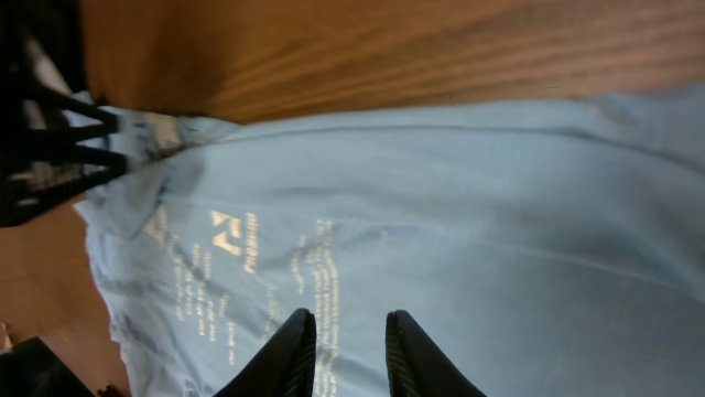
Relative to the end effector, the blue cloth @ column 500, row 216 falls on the right.
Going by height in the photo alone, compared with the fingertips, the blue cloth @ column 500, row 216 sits higher.
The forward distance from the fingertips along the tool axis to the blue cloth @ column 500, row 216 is 102 millimetres.
